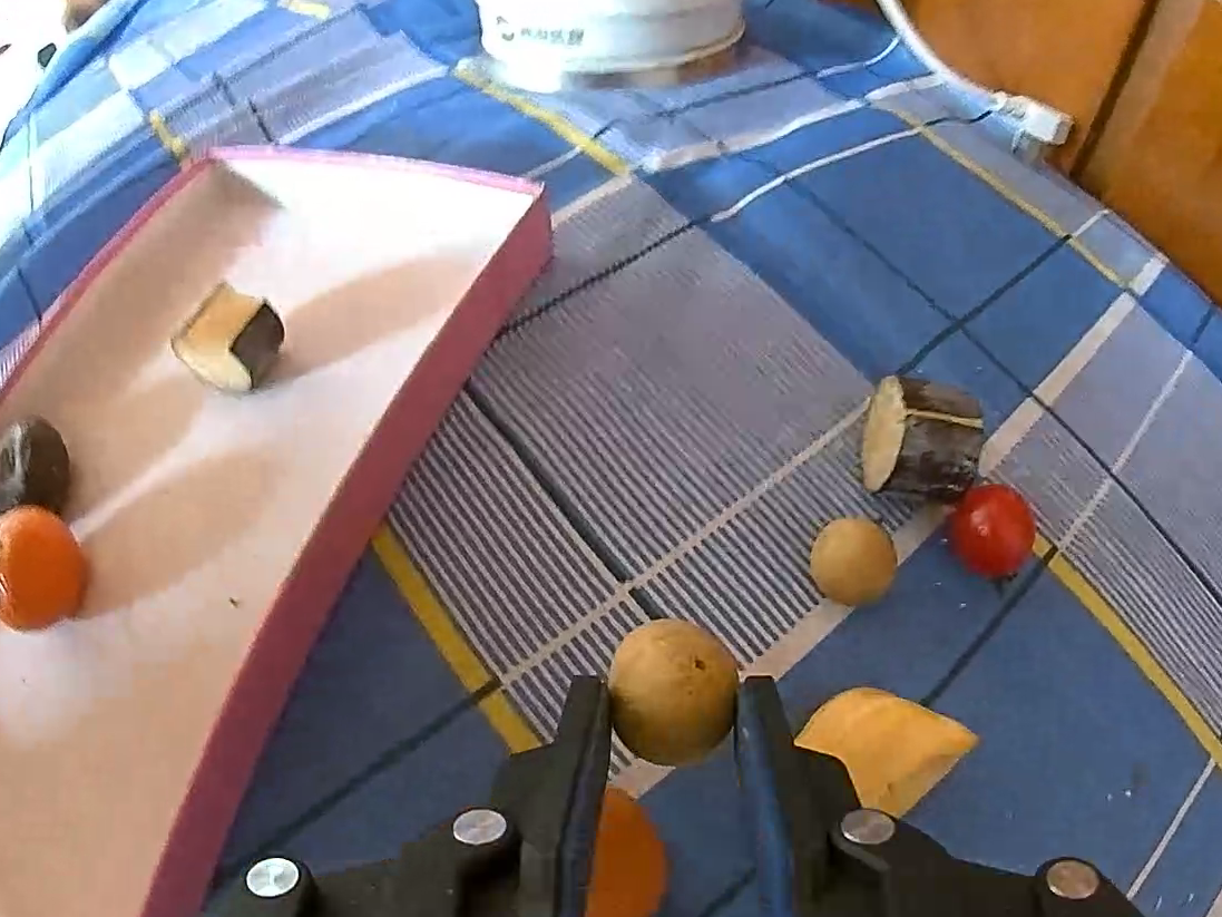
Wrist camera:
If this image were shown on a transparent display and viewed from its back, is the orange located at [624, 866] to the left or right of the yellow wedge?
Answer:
right
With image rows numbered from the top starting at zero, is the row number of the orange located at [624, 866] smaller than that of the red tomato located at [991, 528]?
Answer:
no
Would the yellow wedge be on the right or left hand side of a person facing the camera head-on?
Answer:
left
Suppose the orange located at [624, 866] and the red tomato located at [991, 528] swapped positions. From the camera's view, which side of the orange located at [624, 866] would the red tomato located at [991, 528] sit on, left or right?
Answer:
left
